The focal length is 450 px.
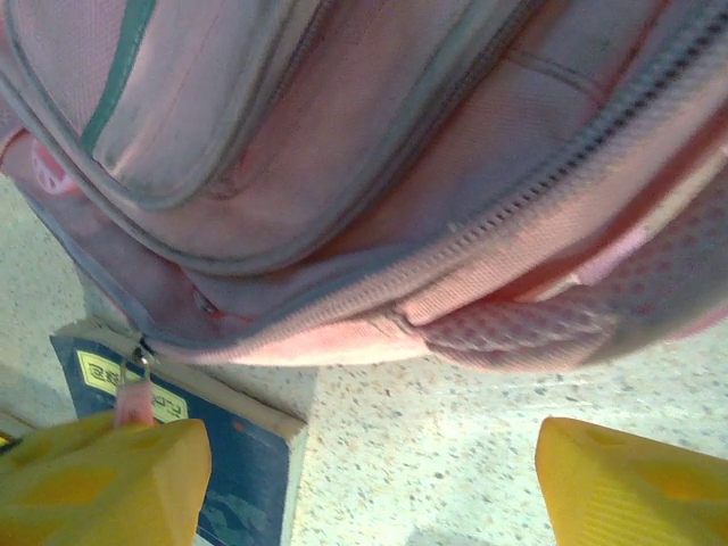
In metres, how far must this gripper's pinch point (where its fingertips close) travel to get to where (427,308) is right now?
0.031

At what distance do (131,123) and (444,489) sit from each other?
8.23 inches

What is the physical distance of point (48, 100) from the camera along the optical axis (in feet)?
0.563

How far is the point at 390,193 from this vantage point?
0.119m

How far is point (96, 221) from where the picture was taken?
194 millimetres

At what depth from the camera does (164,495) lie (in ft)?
0.246

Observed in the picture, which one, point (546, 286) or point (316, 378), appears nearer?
point (546, 286)

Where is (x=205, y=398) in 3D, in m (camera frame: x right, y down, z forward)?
(-0.093, 0.071, 0.259)

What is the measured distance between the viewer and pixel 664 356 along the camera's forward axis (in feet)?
0.532

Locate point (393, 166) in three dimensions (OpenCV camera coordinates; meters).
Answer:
(0.007, -0.028, 0.113)

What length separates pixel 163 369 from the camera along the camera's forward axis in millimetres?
274

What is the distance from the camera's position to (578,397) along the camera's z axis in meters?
0.180

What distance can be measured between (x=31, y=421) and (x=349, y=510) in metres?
0.329

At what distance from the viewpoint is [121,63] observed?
0.143m

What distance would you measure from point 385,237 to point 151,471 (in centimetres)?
7.6

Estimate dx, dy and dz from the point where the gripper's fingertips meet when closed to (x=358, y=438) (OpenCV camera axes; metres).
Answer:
(-0.005, 0.051, 0.142)

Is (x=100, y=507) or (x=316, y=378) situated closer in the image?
(x=100, y=507)

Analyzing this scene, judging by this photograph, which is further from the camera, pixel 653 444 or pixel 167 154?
pixel 167 154

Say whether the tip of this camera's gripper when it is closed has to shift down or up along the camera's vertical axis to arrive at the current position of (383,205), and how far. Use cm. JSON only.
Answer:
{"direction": "up", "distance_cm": 5.4}

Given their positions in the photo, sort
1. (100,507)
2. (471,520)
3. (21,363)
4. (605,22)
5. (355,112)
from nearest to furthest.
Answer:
1. (100,507)
2. (605,22)
3. (355,112)
4. (471,520)
5. (21,363)

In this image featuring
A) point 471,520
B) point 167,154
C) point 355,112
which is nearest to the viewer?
point 355,112

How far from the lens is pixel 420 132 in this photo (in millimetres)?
108

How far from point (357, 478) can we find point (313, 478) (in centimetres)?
3.1

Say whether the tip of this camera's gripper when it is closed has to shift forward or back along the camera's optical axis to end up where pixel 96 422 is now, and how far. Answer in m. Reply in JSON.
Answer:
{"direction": "forward", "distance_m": 0.038}

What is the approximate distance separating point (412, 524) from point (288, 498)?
74mm

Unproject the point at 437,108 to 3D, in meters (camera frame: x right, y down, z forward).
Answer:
(0.017, -0.040, 0.105)

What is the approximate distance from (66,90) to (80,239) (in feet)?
0.201
